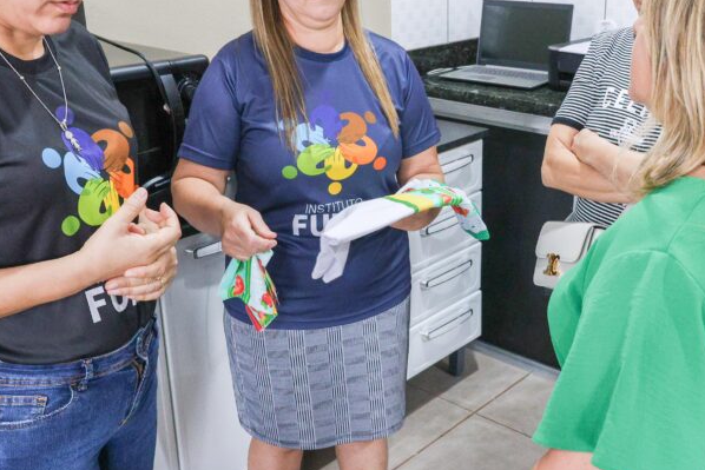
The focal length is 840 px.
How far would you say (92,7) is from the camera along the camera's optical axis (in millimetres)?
2083

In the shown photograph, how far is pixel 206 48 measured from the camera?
2.38m

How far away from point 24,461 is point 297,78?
0.78 meters

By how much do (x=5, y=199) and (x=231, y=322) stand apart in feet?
2.28

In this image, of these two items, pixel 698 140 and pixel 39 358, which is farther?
pixel 39 358

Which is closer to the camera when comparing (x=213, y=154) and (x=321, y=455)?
(x=213, y=154)

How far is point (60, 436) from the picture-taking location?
1213 millimetres

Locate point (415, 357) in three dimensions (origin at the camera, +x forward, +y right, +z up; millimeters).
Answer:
(2527, 191, -367)

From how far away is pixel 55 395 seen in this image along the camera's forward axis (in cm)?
119

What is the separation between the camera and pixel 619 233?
798 mm

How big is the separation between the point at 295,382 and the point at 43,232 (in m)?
0.71

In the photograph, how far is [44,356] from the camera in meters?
1.19

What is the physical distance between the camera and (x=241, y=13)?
242 cm

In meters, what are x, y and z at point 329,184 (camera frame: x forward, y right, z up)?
(1.58, -0.04, 0.10)

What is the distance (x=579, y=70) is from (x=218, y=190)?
0.73m

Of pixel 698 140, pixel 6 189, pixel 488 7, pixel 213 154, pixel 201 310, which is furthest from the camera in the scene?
pixel 488 7

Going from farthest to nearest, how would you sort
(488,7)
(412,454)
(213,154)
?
(488,7) > (412,454) > (213,154)

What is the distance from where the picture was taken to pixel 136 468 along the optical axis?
4.60ft

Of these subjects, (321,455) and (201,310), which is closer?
(201,310)

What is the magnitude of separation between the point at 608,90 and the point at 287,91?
1.98 ft

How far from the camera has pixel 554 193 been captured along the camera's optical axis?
2.50 meters

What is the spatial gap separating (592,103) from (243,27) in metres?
1.20

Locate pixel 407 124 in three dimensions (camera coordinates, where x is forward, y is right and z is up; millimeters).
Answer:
(1694, 112, 225)
